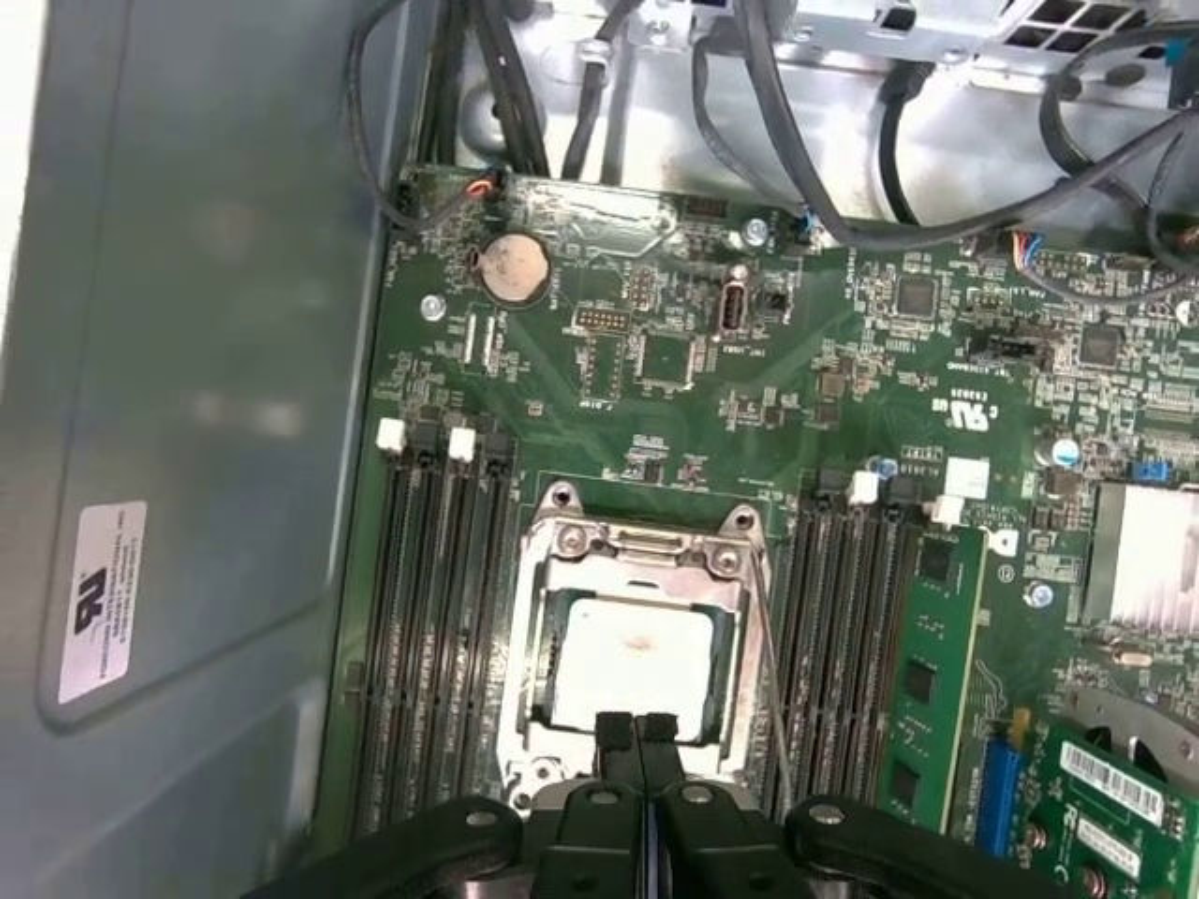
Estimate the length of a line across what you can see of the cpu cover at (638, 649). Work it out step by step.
Real size ≈ 7.5 cm
Edge pixels: (513, 634), (760, 664)
Apparent size = √((760 − 513)² + (664 − 634)²) = 249 px
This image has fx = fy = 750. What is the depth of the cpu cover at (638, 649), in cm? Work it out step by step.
Distance = focal length × real size ÷ apparent size = 750 × 7.5 ÷ 249 = 22.6 cm
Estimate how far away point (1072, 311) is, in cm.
22.6
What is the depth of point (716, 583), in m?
0.22
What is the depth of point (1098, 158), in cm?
24.1
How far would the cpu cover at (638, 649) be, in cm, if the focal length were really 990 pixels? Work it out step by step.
Distance = focal length × real size ÷ apparent size = 990 × 7.5 ÷ 249 = 29.8 cm
